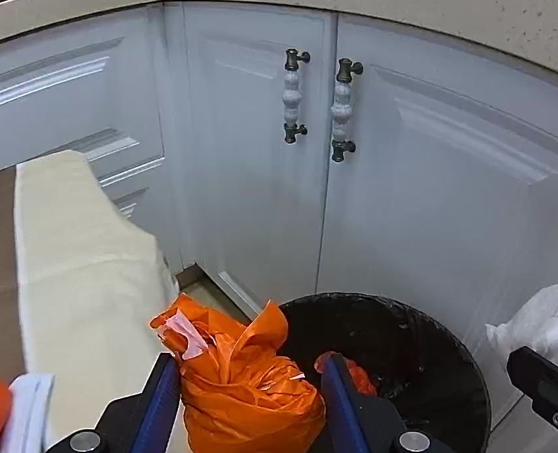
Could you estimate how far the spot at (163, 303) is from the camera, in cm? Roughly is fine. 23cm
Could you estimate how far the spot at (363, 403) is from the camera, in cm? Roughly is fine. 9cm
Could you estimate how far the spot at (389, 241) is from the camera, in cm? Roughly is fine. 47cm
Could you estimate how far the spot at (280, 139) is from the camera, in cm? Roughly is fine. 55cm
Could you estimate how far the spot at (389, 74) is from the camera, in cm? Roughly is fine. 38cm
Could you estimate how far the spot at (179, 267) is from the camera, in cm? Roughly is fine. 98cm
